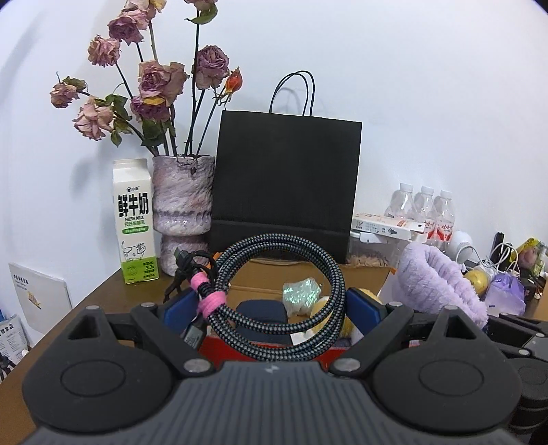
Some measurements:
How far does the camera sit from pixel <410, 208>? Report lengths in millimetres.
540 millimetres
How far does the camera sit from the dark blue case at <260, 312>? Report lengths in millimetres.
345 millimetres
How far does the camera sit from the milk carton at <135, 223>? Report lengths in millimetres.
421 millimetres
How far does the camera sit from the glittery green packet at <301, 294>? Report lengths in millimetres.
375 millimetres
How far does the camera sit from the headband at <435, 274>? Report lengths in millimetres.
158 millimetres
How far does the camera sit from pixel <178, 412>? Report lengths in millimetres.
40 millimetres
